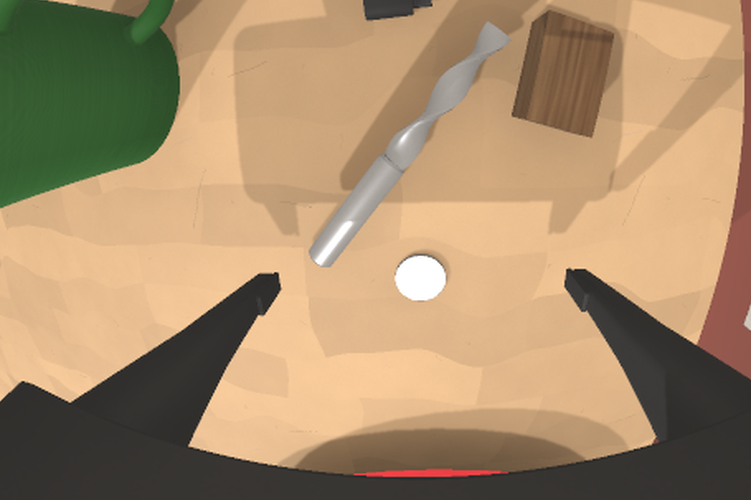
gripper tip distance to the mug at (48,86) ... 0.14 meters
tool tip to the block at (563,73) ... 0.09 meters
TCP approach distance the plug at (393,0) ... 0.02 meters
the plug at (393,0) lateral side relative to the gripper ... left
finger alignment to the drill bit at (401,150) ... left 0.01 meters, up 0.04 meters
fingertip distance (the coin at (420,278)) ... 0.03 meters
point (258,108) L/R of the fingertips ... left
